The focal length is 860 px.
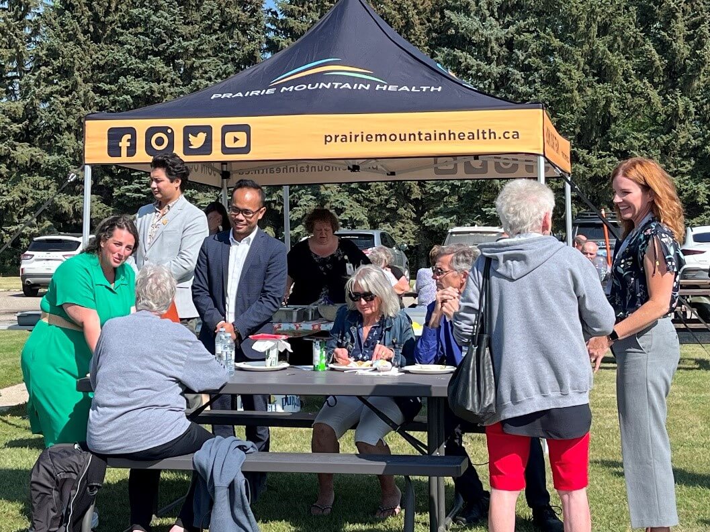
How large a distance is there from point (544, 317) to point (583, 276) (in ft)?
0.68

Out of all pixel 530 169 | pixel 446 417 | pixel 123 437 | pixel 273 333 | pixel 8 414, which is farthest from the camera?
pixel 530 169

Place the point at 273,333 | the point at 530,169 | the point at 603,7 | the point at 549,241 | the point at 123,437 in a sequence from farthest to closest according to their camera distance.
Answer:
the point at 603,7 → the point at 530,169 → the point at 273,333 → the point at 123,437 → the point at 549,241

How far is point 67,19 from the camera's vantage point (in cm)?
3412

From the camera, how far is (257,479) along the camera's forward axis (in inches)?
192

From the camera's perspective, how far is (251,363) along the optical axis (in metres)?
4.61

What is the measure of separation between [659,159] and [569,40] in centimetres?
629

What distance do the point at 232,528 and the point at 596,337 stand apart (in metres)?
1.68

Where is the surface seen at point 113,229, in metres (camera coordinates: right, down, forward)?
(-1.17, -0.18, 4.15)

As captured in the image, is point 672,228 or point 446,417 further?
point 446,417

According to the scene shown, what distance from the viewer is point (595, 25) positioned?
31203 millimetres

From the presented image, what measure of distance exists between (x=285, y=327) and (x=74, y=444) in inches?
99.2

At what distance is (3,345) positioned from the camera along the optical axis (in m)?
12.3

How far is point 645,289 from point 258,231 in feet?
8.24

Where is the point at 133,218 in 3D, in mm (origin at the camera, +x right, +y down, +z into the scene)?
(-1255, -270, 4844)

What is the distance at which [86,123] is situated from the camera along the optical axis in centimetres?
642

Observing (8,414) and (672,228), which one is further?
(8,414)

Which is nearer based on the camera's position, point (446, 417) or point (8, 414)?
point (446, 417)

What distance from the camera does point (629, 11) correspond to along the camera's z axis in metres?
31.6

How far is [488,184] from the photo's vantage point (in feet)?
95.7

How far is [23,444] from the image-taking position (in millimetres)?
6363

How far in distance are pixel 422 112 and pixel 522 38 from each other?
2803 centimetres

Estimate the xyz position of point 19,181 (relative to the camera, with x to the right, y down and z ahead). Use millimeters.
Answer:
(-12979, -3271, 33062)
